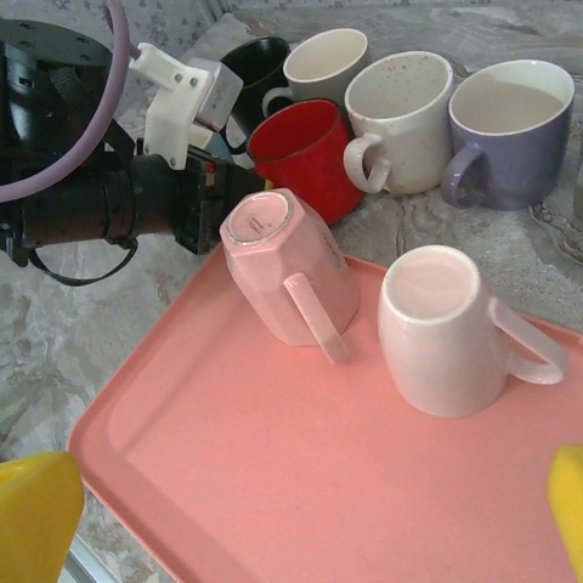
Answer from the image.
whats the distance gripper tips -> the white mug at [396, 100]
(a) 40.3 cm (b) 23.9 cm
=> (a) 40.3 cm
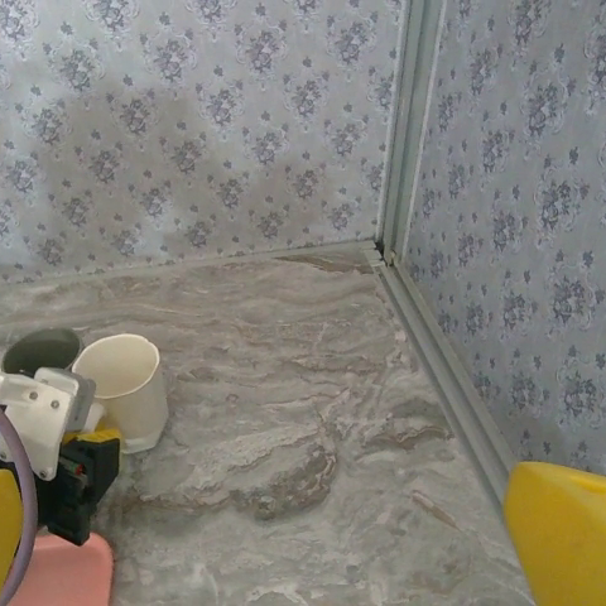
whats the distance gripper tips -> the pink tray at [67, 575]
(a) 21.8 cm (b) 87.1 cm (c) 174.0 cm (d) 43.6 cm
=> (d) 43.6 cm
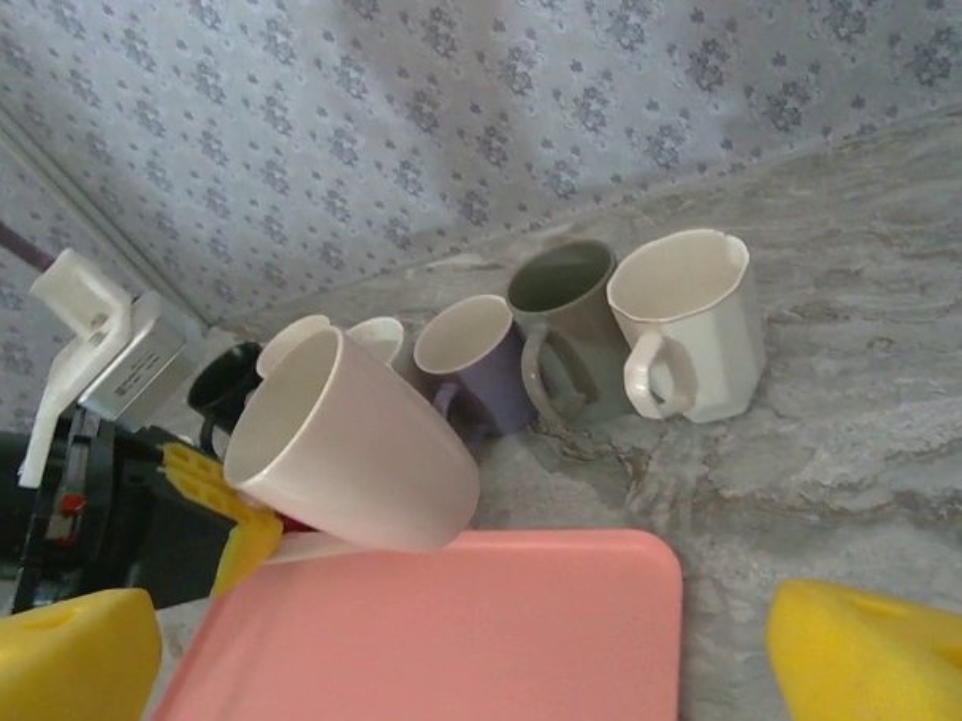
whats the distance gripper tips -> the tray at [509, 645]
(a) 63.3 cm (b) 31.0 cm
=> (b) 31.0 cm
